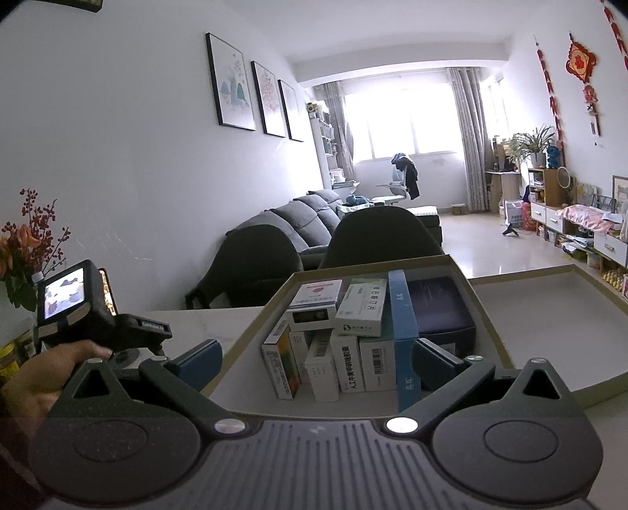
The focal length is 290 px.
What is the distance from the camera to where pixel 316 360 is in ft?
1.025

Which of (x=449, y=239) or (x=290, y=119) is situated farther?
(x=449, y=239)

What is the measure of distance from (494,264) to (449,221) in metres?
1.780

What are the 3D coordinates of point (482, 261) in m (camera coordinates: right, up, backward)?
(1.495, 0.066, -2.326)

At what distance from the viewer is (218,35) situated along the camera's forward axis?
1383 mm

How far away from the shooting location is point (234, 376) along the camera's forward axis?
0.269 metres

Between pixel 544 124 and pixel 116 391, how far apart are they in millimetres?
3812

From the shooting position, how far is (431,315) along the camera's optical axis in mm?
305

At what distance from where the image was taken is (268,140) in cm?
212.1

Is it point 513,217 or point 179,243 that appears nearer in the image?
point 179,243

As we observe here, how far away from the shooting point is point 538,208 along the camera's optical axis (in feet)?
7.974

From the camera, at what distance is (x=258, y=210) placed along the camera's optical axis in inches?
74.55

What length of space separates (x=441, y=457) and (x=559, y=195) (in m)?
3.359

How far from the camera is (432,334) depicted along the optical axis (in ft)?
0.897

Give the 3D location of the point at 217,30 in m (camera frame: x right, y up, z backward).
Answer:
(-0.645, 1.559, -1.358)

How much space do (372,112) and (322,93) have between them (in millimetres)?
827

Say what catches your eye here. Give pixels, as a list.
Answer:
- shallow cardboard tray (487, 314)

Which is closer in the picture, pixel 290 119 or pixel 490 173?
pixel 290 119
